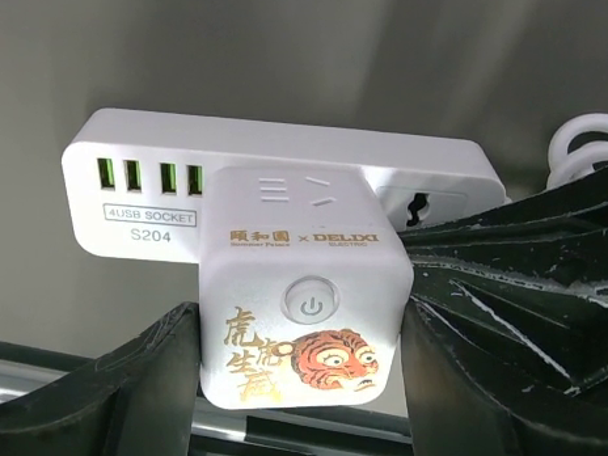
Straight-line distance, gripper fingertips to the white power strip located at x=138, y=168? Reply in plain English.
That's about 3 inches.
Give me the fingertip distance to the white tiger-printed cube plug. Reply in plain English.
1 inch.
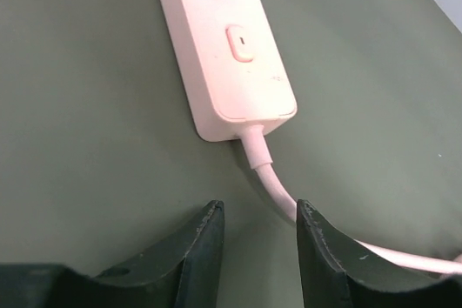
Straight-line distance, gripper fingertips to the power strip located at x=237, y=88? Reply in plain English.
That's about 2 inches.
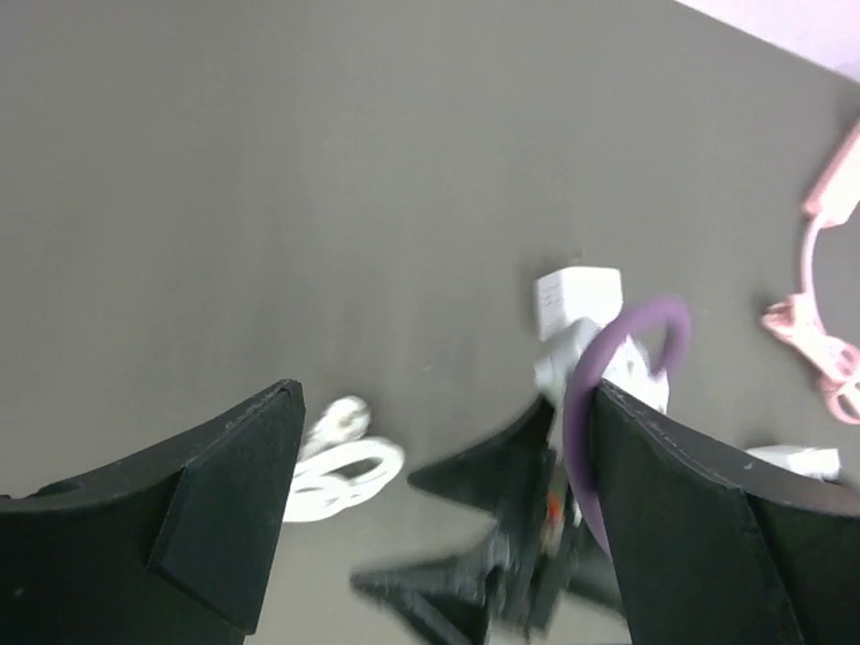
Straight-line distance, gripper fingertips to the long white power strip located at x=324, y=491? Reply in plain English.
That's about 10 inches.
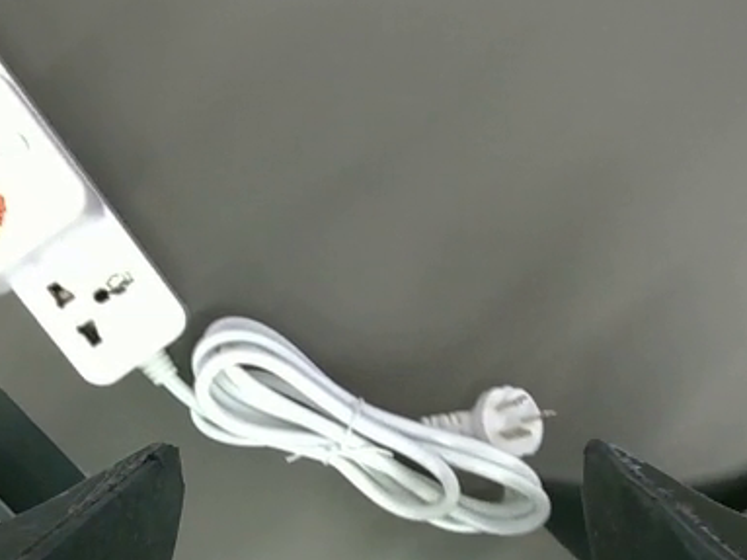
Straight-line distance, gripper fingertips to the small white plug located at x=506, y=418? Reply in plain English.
That's about 8 inches.
